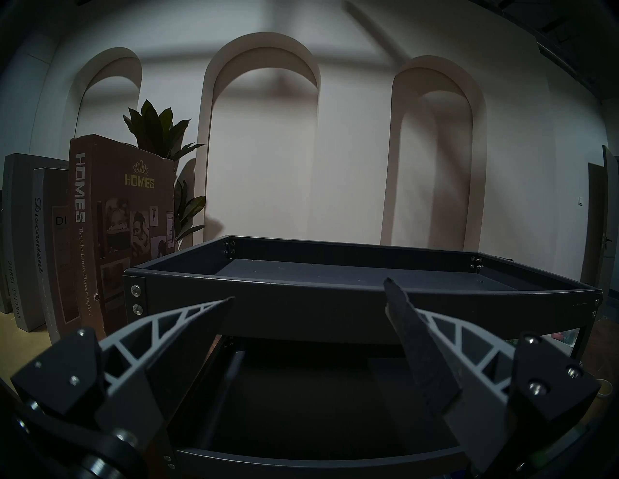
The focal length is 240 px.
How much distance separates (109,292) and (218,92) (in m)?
1.879

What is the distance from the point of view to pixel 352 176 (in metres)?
1.557

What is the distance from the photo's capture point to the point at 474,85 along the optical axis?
153.4 centimetres

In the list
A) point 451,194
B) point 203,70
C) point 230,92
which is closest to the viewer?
point 203,70

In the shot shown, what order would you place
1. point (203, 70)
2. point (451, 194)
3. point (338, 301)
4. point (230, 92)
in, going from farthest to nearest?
point (451, 194), point (230, 92), point (203, 70), point (338, 301)

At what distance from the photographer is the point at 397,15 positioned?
4.682 feet

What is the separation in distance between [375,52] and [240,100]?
102.1 cm

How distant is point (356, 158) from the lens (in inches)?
60.80

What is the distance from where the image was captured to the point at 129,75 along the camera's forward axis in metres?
1.573

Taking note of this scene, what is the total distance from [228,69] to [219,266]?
5.982 feet

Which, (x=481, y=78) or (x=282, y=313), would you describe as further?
(x=481, y=78)

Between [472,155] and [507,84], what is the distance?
70.1 cm

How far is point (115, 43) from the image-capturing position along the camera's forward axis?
135.8 centimetres

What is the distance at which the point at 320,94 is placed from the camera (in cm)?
148.8

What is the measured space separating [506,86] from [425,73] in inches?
27.42

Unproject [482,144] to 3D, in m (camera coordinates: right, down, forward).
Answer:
(1.348, -0.737, 1.606)

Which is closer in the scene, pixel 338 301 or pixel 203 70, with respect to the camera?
pixel 338 301

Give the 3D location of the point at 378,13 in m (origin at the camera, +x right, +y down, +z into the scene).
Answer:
(0.528, -1.674, 1.423)

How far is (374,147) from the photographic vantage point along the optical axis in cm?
154.0

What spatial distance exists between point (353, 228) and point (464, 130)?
1.277 metres

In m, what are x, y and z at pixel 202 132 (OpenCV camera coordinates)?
(-0.724, -0.762, 1.566)

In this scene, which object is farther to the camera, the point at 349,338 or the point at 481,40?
the point at 481,40

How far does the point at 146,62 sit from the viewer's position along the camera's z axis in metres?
1.405
